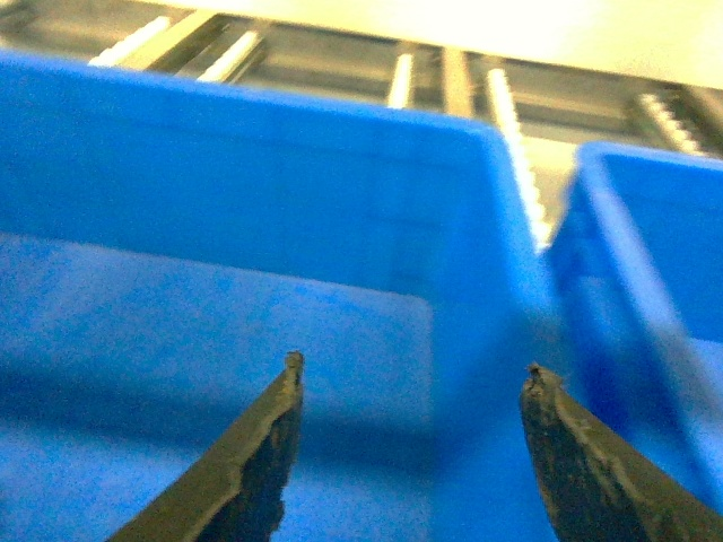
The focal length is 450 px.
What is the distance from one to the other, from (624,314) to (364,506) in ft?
0.604

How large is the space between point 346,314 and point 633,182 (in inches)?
8.75

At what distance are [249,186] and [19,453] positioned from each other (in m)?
0.218

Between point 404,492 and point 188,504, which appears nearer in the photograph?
point 188,504

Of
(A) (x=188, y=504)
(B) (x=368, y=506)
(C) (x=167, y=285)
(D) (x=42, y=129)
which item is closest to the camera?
(A) (x=188, y=504)

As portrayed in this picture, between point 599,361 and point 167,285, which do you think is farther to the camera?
point 167,285

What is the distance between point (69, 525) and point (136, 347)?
0.119m

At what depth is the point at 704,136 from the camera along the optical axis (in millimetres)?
773

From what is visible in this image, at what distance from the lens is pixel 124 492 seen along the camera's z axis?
0.265 metres

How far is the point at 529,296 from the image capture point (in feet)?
0.604

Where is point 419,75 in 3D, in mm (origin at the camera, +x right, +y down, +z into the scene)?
(97, -377, 826)

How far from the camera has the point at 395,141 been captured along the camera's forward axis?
0.932 ft

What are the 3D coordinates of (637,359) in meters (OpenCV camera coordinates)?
(0.110, 0.032, 0.183)

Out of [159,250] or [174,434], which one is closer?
[174,434]

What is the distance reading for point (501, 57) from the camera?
859mm

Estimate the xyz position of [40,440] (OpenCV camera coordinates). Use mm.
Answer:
(-202, 100, 281)

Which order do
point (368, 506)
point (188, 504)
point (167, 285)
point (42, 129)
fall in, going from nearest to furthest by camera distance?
point (188, 504) → point (368, 506) → point (42, 129) → point (167, 285)

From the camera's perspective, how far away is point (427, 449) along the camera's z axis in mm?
301

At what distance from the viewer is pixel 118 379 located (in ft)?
1.030

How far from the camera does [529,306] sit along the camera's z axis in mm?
180

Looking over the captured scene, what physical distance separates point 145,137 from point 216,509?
300 mm

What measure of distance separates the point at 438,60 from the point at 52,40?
0.722 metres

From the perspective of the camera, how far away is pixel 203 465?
0.069 m
